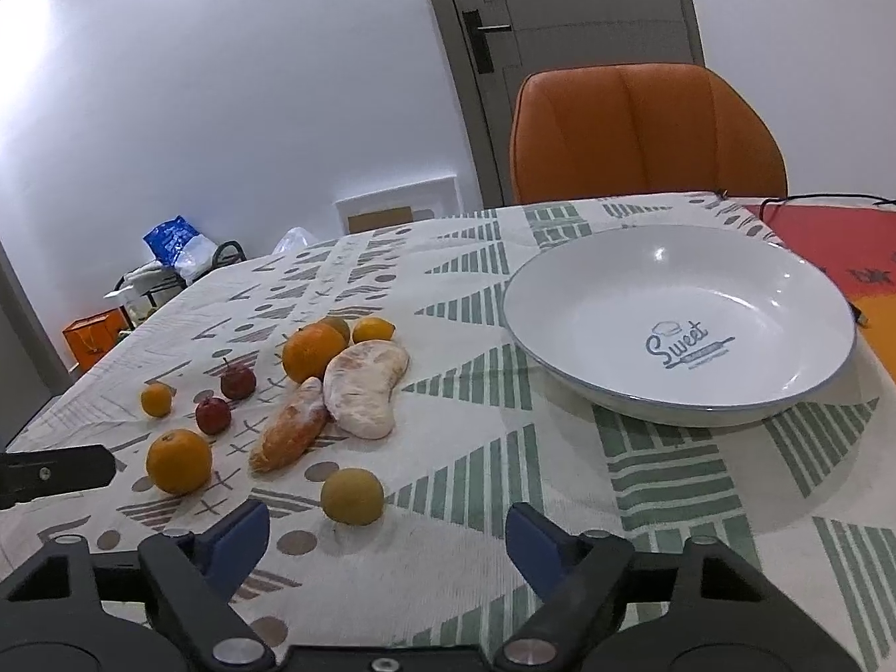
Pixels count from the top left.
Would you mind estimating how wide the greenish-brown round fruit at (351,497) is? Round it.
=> 3 cm
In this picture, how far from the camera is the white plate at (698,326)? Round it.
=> 26 cm
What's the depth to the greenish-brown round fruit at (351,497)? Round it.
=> 21 cm
